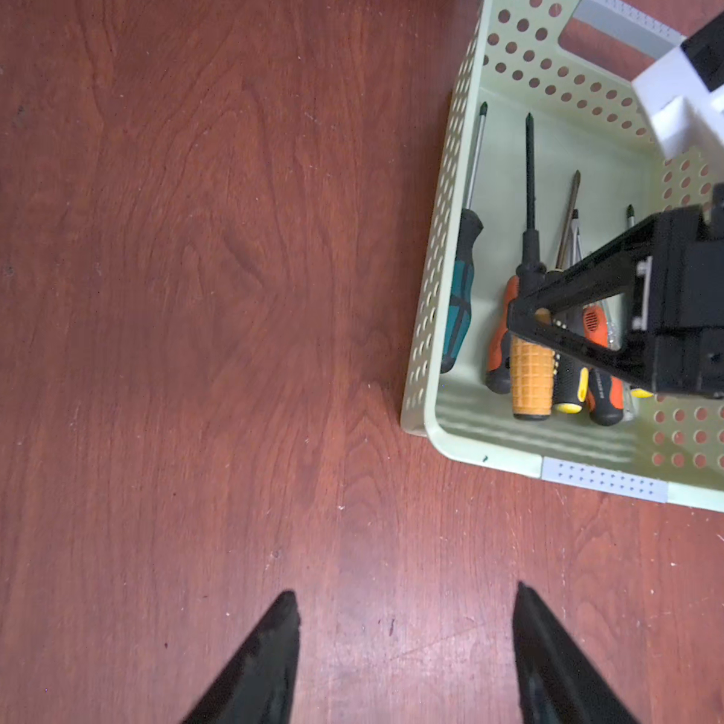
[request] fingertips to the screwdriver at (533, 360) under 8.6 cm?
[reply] nope
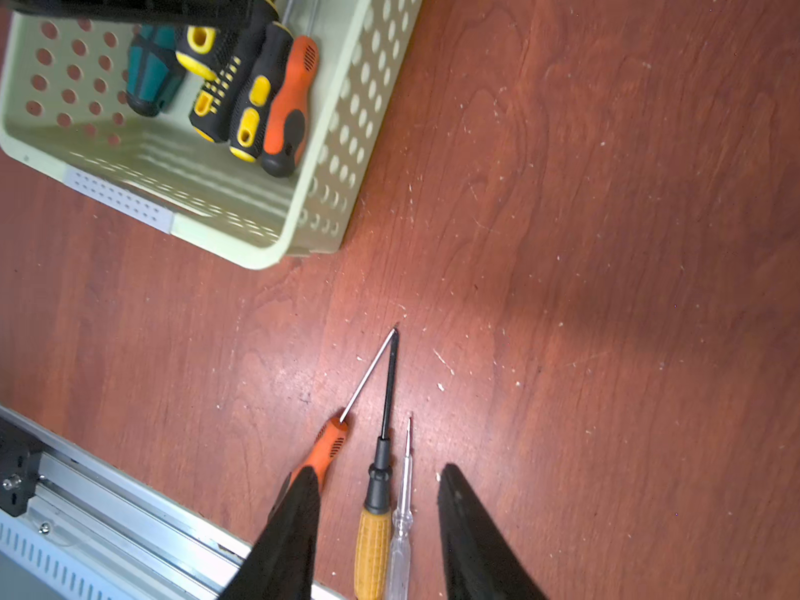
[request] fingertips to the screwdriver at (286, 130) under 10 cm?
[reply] nope
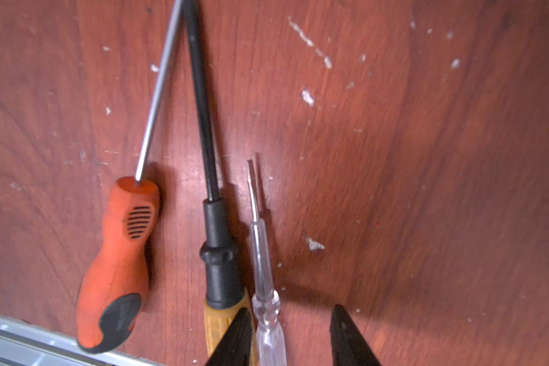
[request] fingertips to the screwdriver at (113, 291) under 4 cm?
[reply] nope
